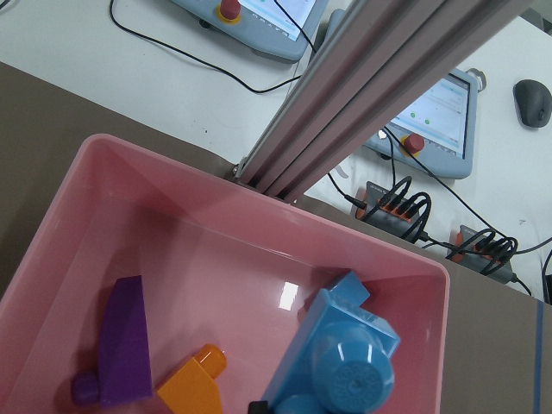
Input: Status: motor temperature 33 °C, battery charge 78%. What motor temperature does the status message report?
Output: The status message reports a motor temperature of 33 °C.
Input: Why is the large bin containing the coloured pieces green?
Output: The large bin is not green; it is pink.
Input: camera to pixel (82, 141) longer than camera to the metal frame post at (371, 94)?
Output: Yep.
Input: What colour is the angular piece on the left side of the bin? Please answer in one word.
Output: Purple
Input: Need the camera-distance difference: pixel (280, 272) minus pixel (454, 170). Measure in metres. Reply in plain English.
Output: I'd say -0.240m.
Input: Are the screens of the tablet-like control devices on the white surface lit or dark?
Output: Lit
